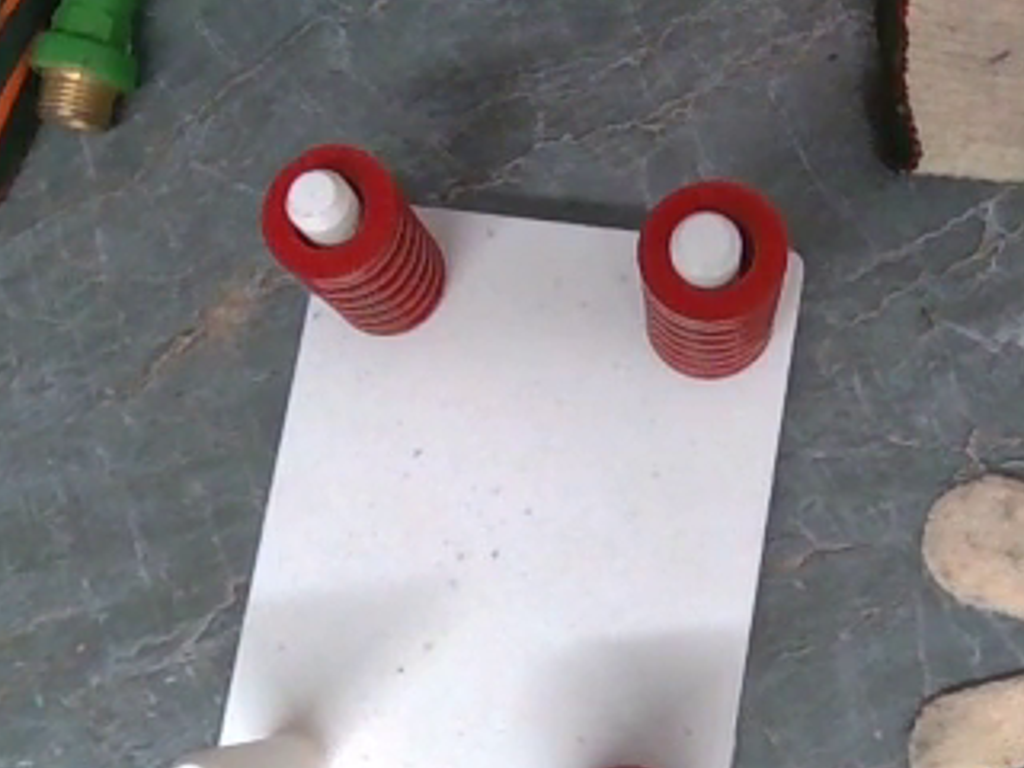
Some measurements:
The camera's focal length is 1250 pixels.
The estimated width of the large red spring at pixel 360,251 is 2.7 cm.
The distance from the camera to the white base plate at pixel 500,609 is 29.4 cm.
